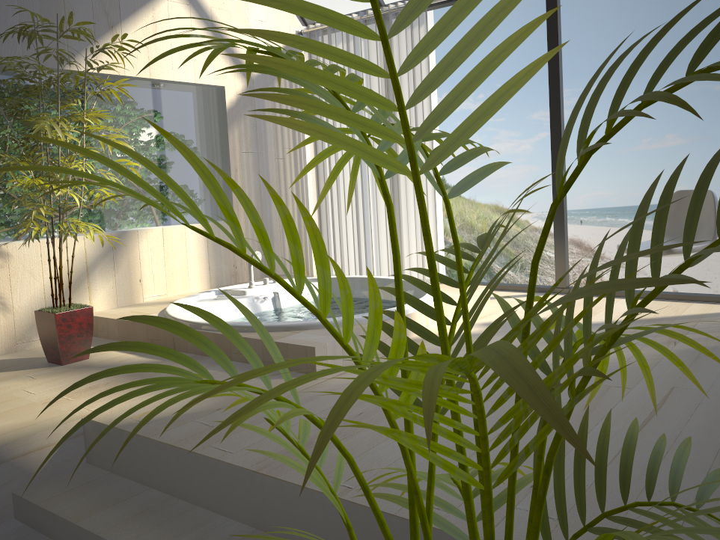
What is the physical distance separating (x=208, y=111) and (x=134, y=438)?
9.63ft

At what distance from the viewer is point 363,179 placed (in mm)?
5139

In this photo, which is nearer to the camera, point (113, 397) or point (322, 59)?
point (113, 397)

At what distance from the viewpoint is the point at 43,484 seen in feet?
7.74

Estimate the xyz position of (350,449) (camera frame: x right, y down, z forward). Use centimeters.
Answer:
(-3, 55, 207)

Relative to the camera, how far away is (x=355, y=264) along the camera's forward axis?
5293 mm

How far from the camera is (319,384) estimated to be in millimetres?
2747

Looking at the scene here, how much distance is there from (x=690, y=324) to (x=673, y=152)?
1107cm

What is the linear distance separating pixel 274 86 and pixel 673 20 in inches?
191

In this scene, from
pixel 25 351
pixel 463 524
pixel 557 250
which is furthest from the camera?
pixel 557 250

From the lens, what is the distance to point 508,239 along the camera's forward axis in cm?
1424

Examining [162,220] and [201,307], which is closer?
[201,307]

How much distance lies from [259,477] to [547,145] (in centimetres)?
1307

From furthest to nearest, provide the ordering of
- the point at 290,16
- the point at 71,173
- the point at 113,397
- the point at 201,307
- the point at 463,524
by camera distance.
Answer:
the point at 290,16 > the point at 201,307 > the point at 113,397 > the point at 463,524 > the point at 71,173

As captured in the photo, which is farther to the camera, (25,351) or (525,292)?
(525,292)

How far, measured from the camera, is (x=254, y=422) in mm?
2343

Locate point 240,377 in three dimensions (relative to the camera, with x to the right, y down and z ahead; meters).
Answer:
(-0.06, 0.05, 0.32)

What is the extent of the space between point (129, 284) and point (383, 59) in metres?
2.41

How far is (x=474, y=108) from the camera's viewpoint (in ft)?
45.6

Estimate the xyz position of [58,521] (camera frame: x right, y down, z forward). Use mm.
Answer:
(-945, 786, 2130)

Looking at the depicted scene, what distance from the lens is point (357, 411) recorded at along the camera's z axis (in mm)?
2395

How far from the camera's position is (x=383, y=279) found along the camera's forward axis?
14.8 feet

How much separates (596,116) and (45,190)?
12455 mm
